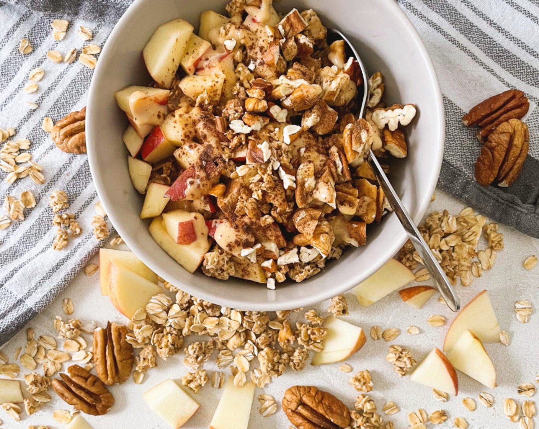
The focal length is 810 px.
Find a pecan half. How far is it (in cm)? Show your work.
Location: (503, 154)
Opposite edges: (485, 185), (521, 121)
Span in the image = √((521 - 485)² + (185 - 121)²) = 73 px
Actual span ≈ 3.8 cm
Distance = focal length · actual span / span in the image = 810 · 3.8 / 73 = 42.2 cm
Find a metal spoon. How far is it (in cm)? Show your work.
Location: (401, 210)
Opposite edges: (332, 29), (453, 310)
Span in the image = √((453 - 332)² + (310 - 29)²) = 306 px
Actual span ≈ 13.9 cm
Distance = focal length · actual span / span in the image = 810 · 13.9 / 306 = 36.8 cm
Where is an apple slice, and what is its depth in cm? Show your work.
Location: (166, 50)
Opposite edges: (154, 80), (179, 19)
Span in the image = √((179 - 154)² + (80 - 19)²) = 66 px
Actual span ≈ 3.1 cm
Distance = focal length · actual span / span in the image = 810 · 3.1 / 66 = 38.0 cm
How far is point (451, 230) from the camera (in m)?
0.425
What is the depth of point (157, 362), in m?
0.429
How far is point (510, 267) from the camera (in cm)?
43.1
